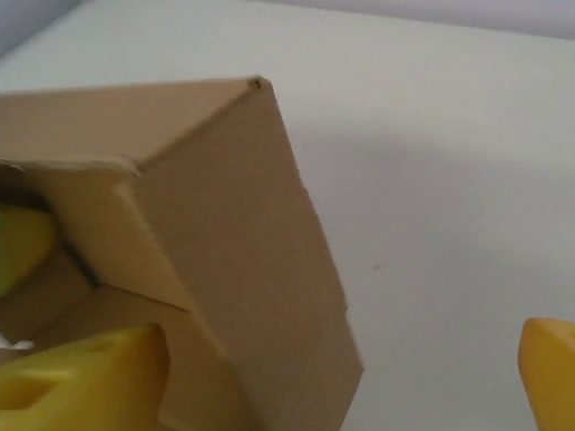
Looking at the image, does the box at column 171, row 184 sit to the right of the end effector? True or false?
false
